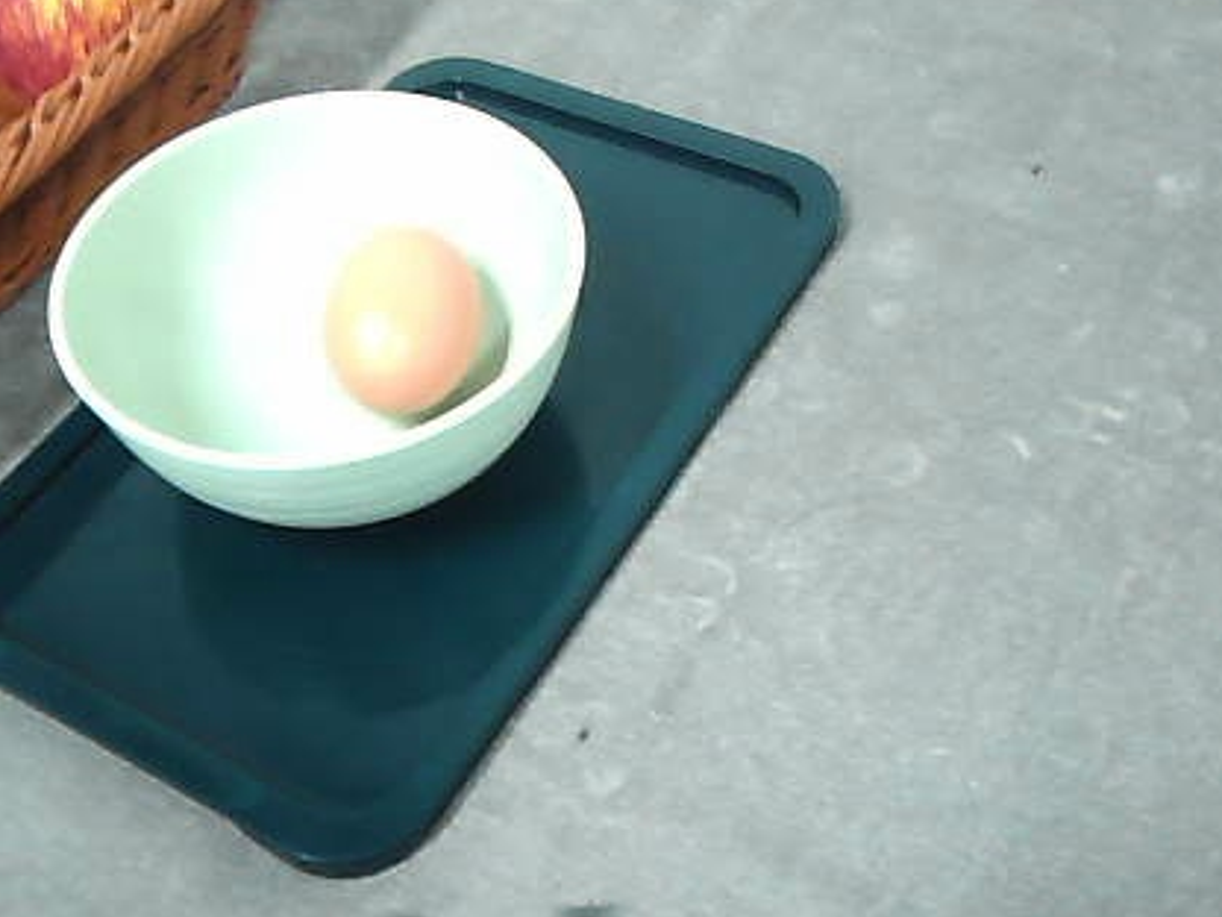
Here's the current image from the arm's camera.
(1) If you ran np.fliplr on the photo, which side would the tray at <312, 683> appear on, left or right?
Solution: right
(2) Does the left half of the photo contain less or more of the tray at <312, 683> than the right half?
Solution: more
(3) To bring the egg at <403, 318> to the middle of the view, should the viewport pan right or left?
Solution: left
